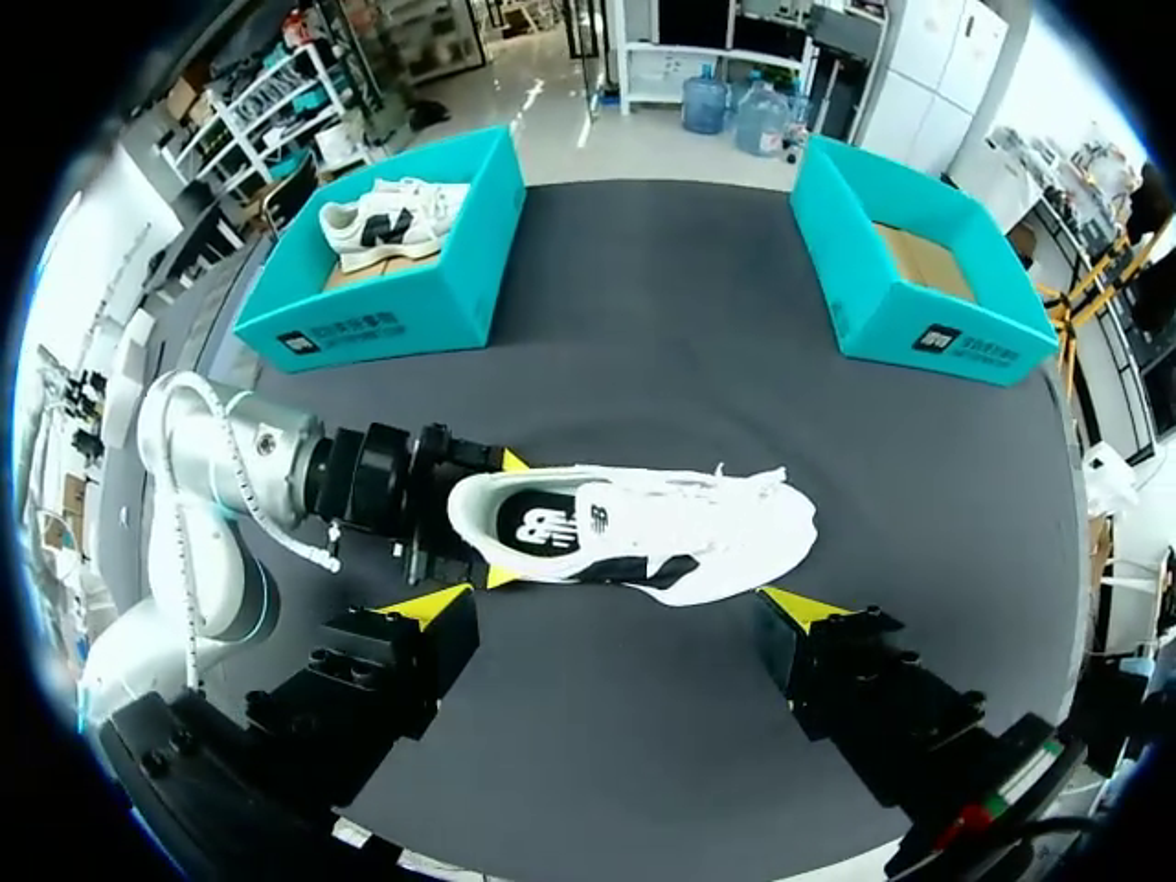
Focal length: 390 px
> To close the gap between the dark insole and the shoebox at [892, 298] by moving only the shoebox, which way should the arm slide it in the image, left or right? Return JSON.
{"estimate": "left"}
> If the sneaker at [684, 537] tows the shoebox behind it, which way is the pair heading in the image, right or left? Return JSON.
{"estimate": "left"}
